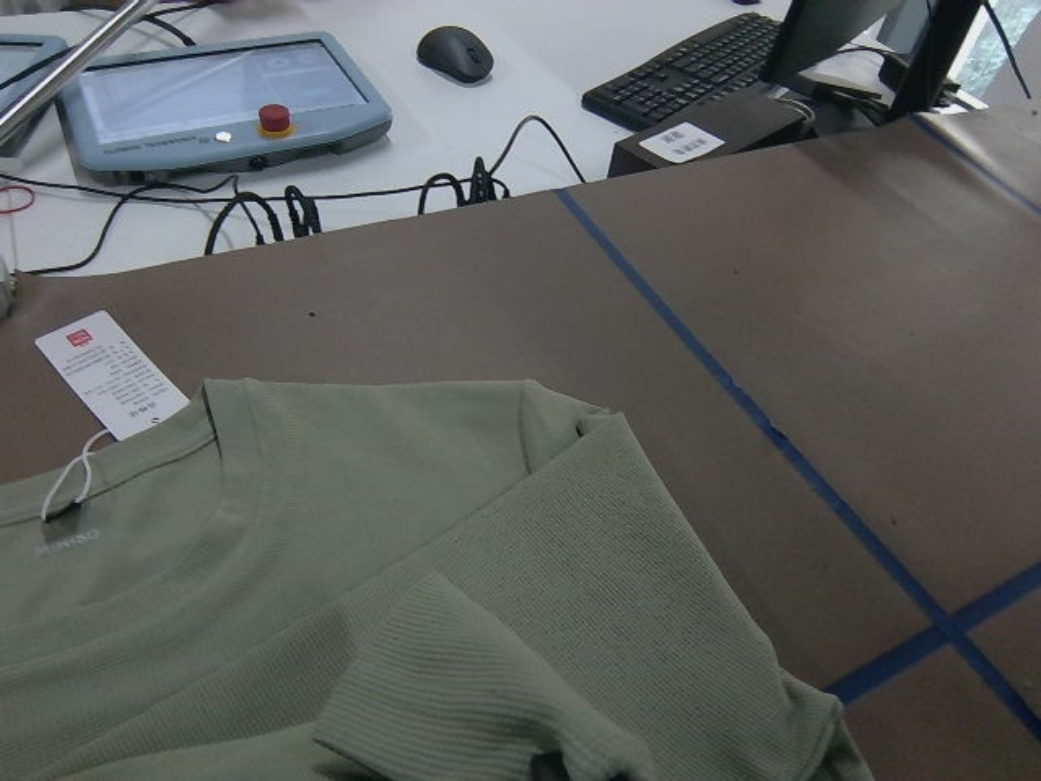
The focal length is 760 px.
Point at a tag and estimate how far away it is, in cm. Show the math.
Pixel: (111, 375)
Edges: (80, 400), (138, 348)
Size in pixels = √((138 − 80)² + (400 − 348)²) = 78 px
Actual size ≈ 4.2 cm
Distance from the camera = focal length × actual size / size in pixels = 760 × 4.2 / 78 = 40.9 cm
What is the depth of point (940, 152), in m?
0.710
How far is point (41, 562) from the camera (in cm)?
33.3
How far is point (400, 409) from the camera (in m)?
0.416
